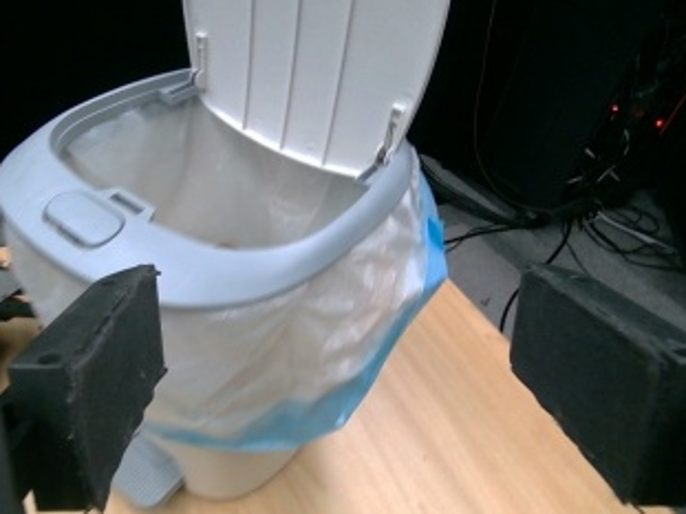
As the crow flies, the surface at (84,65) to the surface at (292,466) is 49 in.
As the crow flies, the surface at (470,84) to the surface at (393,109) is 57 in.
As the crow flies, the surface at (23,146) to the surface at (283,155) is 6 in.
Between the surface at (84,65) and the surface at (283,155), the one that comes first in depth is the surface at (283,155).
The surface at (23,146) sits 9 in from the camera.
